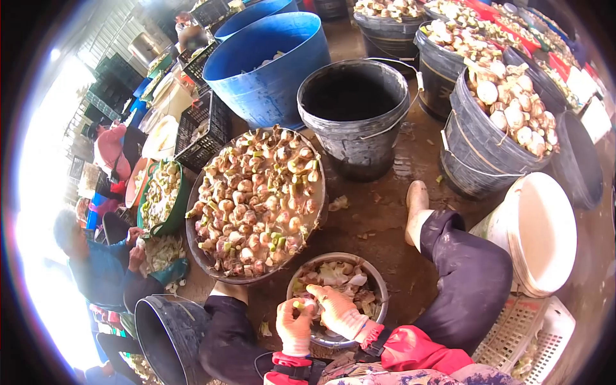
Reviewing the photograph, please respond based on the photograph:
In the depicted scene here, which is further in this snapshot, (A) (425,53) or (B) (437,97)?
(B) (437,97)

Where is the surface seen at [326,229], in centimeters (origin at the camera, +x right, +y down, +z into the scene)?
(0.2, 11.7, 74.8)

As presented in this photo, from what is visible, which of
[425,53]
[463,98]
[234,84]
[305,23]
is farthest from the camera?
[305,23]

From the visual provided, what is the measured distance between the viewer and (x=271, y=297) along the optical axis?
0.696 meters

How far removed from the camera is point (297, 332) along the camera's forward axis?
33.7 cm

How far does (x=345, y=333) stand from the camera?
1.067 ft

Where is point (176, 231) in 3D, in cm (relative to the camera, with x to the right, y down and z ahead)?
(-92.7, 20.5, 95.8)

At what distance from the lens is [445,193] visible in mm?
678

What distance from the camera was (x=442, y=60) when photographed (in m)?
0.471

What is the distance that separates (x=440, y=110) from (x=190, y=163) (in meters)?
1.357

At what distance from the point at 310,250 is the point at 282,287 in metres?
0.185

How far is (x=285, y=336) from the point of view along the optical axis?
33.8 centimetres

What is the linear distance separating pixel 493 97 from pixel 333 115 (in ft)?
1.743

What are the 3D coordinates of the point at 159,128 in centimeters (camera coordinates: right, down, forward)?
(-126.0, -52.4, 103.4)

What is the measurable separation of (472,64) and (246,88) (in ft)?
2.516

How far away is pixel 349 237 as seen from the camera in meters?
0.725

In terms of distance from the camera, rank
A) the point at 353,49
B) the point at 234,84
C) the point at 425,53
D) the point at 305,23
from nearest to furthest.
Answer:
the point at 425,53, the point at 234,84, the point at 305,23, the point at 353,49

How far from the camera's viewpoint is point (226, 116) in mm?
1100

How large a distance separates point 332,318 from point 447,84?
2.747ft

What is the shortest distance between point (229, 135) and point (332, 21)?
161.5 centimetres

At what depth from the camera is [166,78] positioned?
1.306 meters

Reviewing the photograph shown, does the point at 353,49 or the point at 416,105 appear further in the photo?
the point at 353,49

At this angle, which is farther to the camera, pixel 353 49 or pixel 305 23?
pixel 353 49
